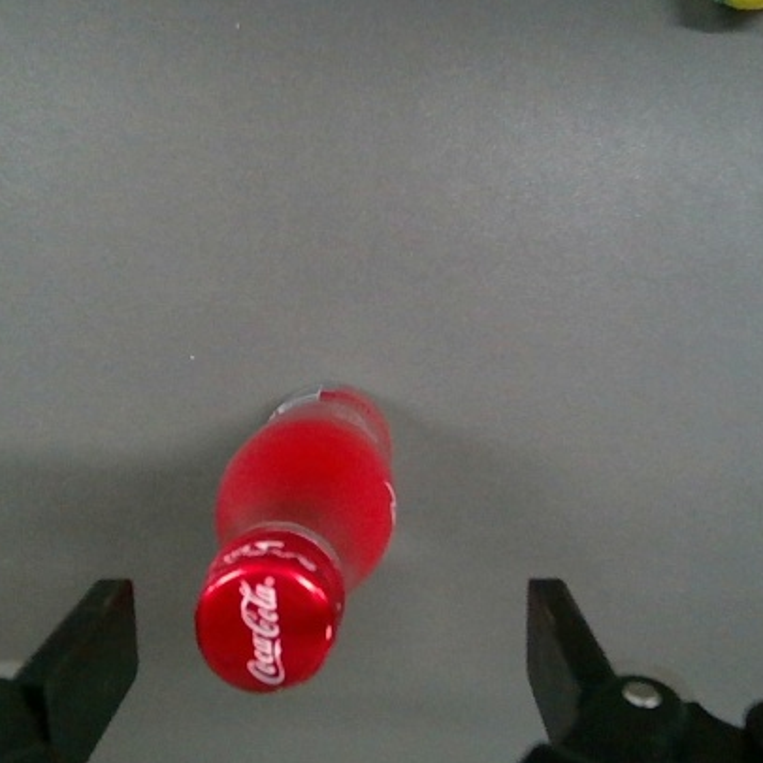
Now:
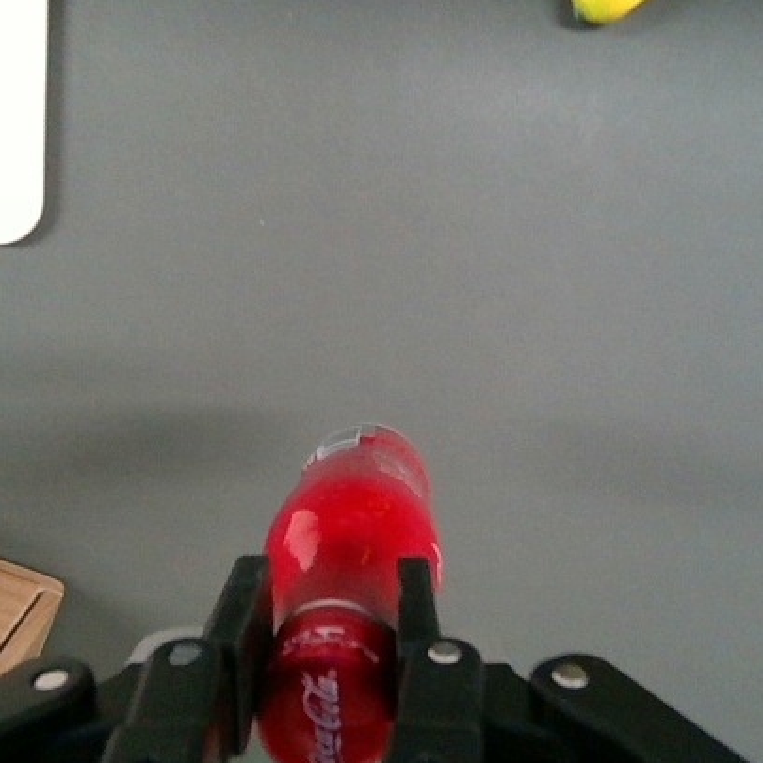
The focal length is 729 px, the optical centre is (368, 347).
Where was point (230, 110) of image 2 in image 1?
[140, 174]
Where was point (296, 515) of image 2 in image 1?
moved
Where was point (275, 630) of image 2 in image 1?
on the gripper
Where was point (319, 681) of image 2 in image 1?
moved
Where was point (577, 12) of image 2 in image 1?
out of view
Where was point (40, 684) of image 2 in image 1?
on the gripper
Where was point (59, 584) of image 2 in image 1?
out of view
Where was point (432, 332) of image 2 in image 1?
[491, 541]
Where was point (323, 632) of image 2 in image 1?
moved
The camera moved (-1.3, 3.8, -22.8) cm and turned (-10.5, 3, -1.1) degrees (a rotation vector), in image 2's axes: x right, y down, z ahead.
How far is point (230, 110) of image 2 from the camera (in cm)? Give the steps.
In image 1: (140, 174)
Lens distortion: small
Without the rotation = (140, 174) rotated by (10.5, -3, 1.1) degrees = (86, 15)
Parallax in x = 86 − 230 = -144 px
Pixels from centre = 86 − 368 = -282 px
Depth = (focal length × move right − pixels from centre × move ahead) / parallax = (729 × (-1.3) − (-282) × (-22.8)) / (-144) = (-947.7 − 6429.6) / (-144) = -7377.3 / (-144) = 51.2 cm
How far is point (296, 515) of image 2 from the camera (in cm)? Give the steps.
In image 1: it moved, so can't triangulate
Depth ≈ 18.6 cm
